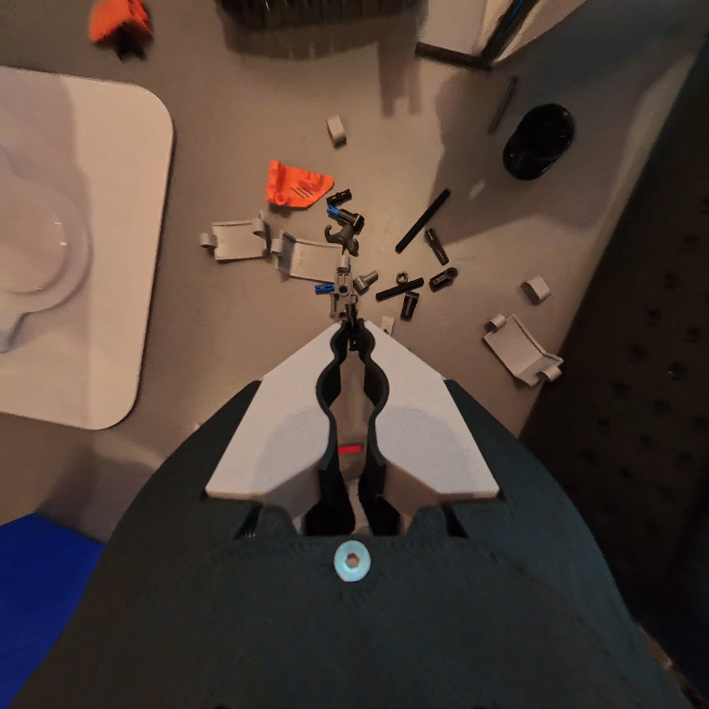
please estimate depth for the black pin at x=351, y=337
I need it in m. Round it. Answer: 0.13 m from the camera.
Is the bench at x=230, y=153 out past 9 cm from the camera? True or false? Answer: true
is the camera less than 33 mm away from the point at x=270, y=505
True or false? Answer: false
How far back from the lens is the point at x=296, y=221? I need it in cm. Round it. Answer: Close to 19 cm.
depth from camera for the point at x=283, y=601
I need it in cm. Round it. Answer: Maybe 4 cm.
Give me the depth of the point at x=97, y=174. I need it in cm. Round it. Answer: About 20 cm.
